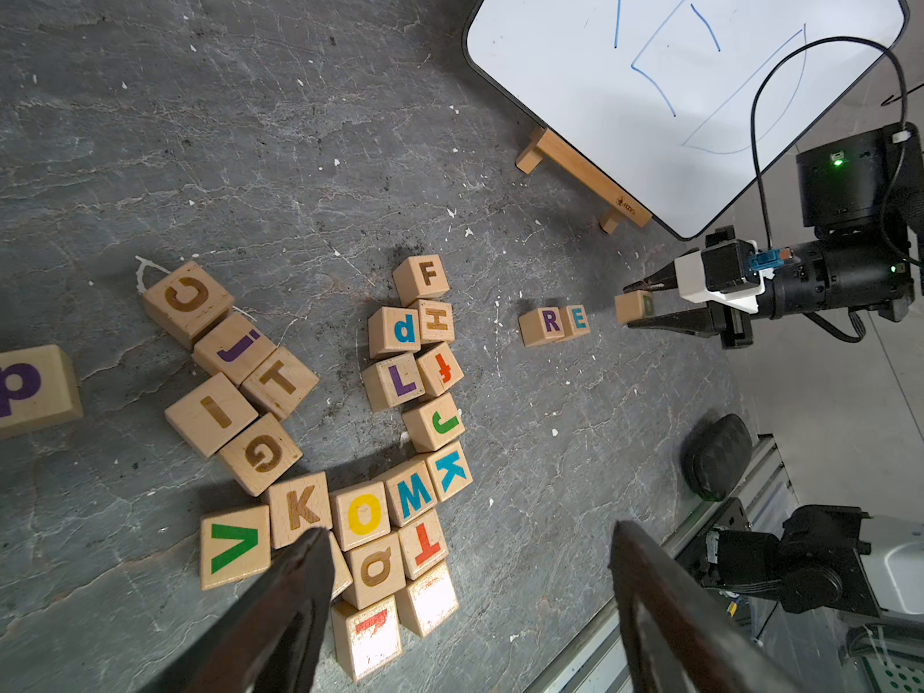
The horizontal offset in the image from the tool tip to the grey stone slab near (254,136) is 159mm left.
The approach depth from the fingertips to the grey stone slab near (254,136) is about 253mm.
In the gripper frame, the vertical correction needed to align with the grey stone slab near (254,136) is 79mm up.
